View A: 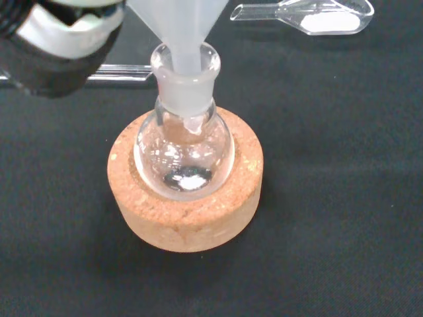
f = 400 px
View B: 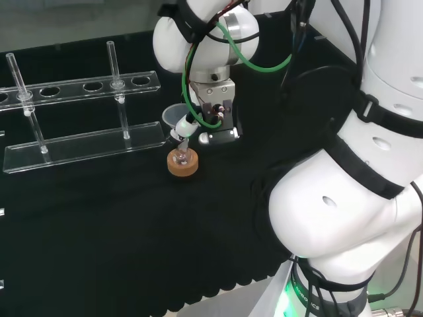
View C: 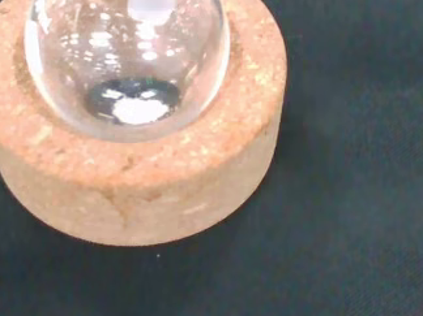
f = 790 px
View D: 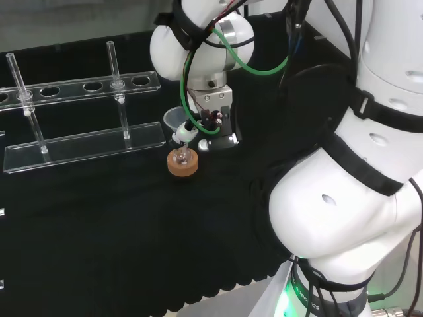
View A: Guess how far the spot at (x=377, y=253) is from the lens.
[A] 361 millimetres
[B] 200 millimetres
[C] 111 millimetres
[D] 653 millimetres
[B]
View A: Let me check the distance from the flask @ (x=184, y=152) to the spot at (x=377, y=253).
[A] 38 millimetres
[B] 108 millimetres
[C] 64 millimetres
[B]
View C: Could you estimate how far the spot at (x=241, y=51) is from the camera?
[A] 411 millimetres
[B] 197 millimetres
[B]
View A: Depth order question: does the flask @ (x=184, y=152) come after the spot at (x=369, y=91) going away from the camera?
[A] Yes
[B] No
[B]
